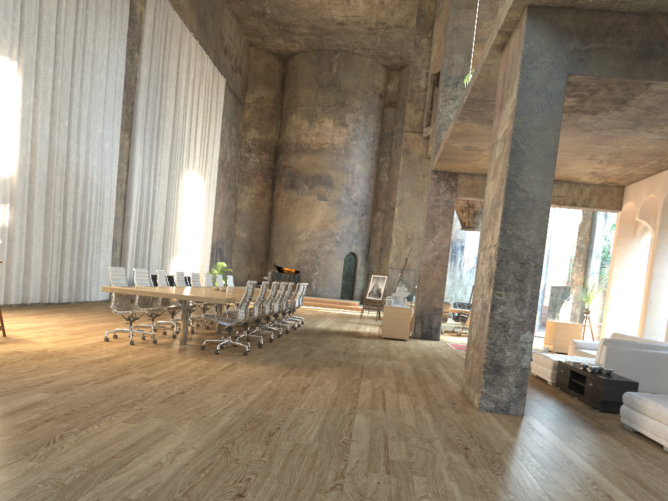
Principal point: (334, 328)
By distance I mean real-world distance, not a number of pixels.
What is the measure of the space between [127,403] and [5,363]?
1.94m

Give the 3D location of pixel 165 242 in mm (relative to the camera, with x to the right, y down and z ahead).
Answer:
(-5360, -2723, 18222)

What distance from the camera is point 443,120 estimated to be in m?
12.9

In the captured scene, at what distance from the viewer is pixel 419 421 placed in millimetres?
4916

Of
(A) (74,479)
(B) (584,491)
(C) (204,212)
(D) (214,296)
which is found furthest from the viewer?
(C) (204,212)

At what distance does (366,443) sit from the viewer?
13.3 ft

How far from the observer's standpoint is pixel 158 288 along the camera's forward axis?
871 centimetres

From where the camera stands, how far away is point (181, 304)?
411 inches

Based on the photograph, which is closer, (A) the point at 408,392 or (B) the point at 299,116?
(A) the point at 408,392

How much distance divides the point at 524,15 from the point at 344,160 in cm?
2169

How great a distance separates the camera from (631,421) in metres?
5.34

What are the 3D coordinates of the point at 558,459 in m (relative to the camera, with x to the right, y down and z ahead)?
(1.62, 0.95, 4.16)

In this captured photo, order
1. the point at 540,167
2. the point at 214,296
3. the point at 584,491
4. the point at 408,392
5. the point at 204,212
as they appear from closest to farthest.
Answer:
the point at 584,491 < the point at 540,167 < the point at 408,392 < the point at 214,296 < the point at 204,212

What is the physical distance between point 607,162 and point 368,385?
24.2ft

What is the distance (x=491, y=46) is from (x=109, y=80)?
34.9ft

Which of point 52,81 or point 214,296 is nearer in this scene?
point 214,296

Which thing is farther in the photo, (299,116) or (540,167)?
(299,116)

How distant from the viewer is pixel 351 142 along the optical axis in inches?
1045

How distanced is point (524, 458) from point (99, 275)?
12617mm

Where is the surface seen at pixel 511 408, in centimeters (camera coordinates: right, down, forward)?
(174, 79, 562)

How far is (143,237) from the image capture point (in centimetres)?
1648

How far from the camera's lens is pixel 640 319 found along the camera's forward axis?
39.7 ft

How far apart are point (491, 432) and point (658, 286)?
8092 millimetres
